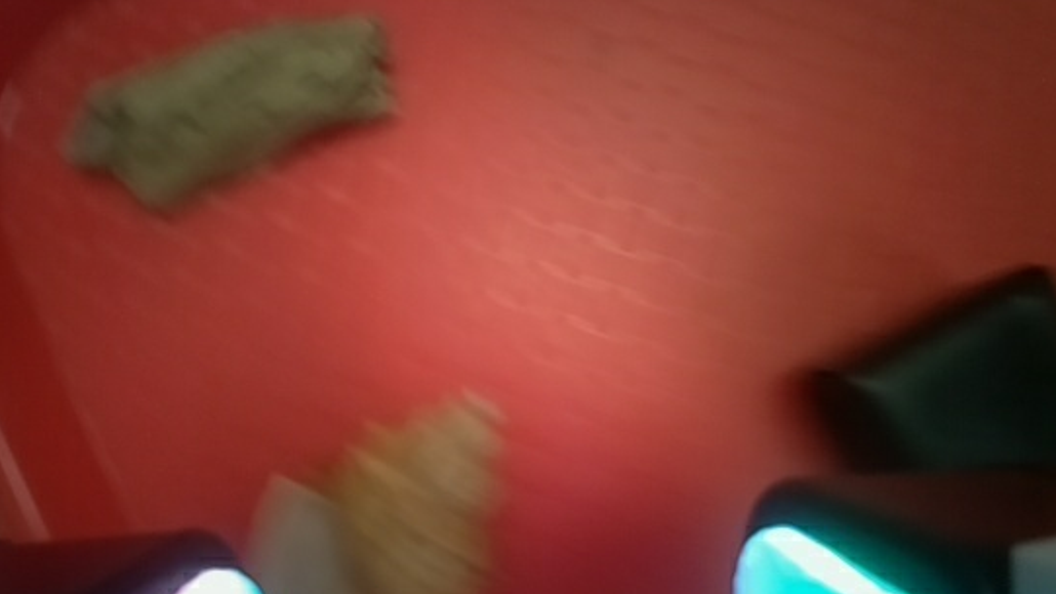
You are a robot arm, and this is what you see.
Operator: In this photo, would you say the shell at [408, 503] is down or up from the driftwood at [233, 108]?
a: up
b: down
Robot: b
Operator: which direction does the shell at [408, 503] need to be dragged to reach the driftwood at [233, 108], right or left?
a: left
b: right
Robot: a
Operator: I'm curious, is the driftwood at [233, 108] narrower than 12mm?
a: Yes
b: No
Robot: b
